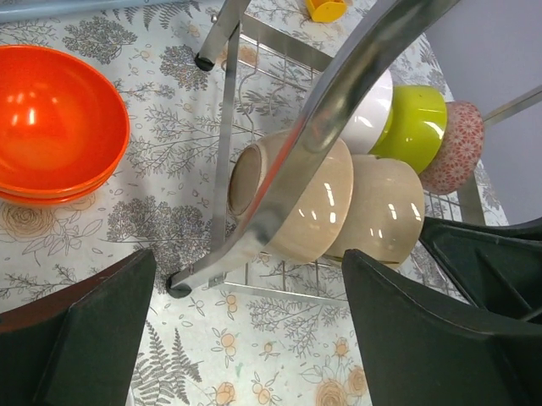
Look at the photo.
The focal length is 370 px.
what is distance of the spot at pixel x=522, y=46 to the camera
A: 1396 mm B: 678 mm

B

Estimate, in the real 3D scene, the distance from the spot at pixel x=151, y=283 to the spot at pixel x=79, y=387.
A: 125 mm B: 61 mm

B

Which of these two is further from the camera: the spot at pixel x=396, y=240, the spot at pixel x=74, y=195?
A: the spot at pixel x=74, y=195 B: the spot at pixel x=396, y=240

B

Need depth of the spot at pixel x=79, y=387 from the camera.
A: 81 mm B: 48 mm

A

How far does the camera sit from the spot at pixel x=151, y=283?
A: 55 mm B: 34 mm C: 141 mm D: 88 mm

C

